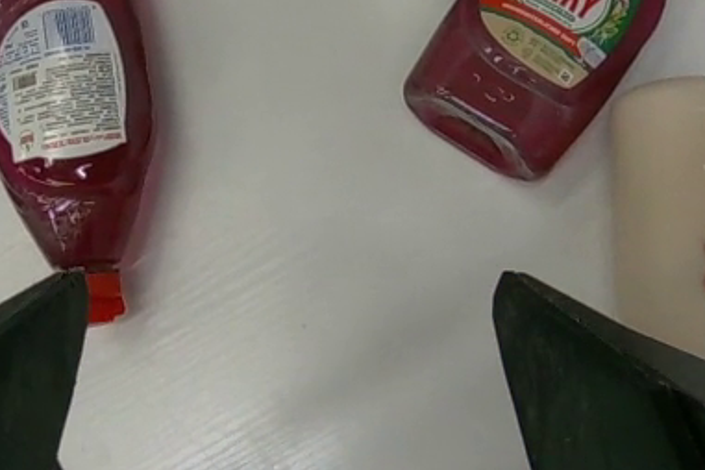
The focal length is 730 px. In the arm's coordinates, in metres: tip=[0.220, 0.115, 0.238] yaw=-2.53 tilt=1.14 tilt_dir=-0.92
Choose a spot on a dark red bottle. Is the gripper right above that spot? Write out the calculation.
Dark red bottle: at (69, 97)
Going straight down, the gripper lands at: (333, 351)
Gap right in the picture ≈ -0.129 m
Gap up in the picture ≈ 0.125 m
Picture right, in the arm's axes = (cos(yaw), sin(yaw)) = (cos(-2.53), sin(-2.53)) = (-0.819, -0.574)
Picture up, in the arm's axes = (-sin(yaw), cos(yaw)) = (0.574, -0.819)
Move = gap right · picture right + gap up · picture up = -0.129 · (-0.819, -0.574) + 0.125 · (0.574, -0.819) = (0.177, -0.028) m
Target = tip + move = (0.220, 0.115) + (0.177, -0.028) = (0.397, 0.087) m
Distance to move = √(0.177² + (-0.028)²) = 0.179 m
Lined up (within 0.02 m)? 0.179 ≥ 0.02, so no
